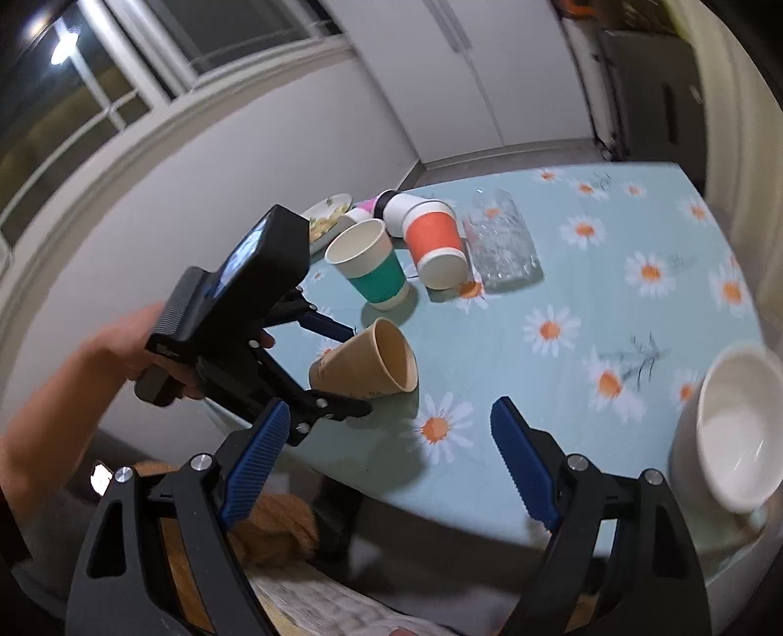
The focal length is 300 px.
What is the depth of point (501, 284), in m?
0.307
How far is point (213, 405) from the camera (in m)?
0.443
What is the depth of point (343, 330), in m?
0.289
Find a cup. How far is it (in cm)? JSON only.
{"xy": [362, 255], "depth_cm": 30.1}
